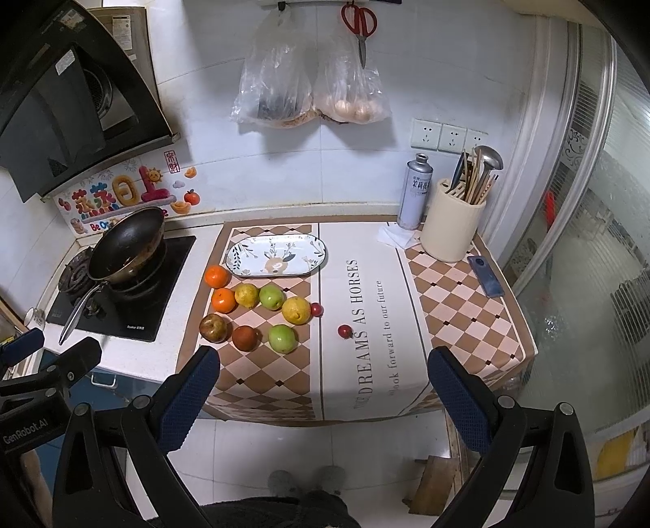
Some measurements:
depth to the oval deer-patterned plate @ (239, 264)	0.67 m
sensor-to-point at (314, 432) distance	1.02 m
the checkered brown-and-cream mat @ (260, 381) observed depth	0.46 m
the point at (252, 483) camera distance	0.84 m
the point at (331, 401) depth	0.49 m
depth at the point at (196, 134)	0.57 m
